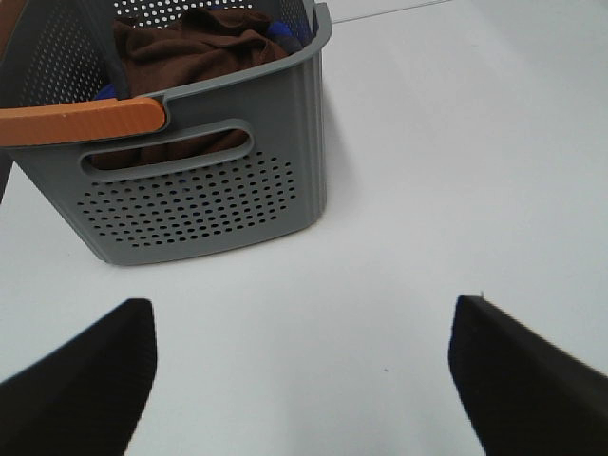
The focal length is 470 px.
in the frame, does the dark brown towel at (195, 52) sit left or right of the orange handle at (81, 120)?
Right.
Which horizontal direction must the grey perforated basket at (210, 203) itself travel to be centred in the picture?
Right.
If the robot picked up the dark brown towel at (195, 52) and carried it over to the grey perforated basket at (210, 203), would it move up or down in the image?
Down.
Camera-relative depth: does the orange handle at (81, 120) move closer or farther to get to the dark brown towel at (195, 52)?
Farther.
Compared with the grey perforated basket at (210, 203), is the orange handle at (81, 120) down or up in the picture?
Up.
